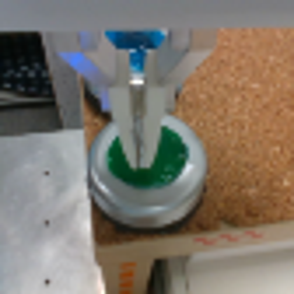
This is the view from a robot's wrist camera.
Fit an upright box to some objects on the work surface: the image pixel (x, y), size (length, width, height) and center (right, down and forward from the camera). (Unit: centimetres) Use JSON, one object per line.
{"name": "silver metal tin", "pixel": [134, 208], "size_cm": [6.6, 5.8, 3.7], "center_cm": [0.0, 1.9, 21.7]}

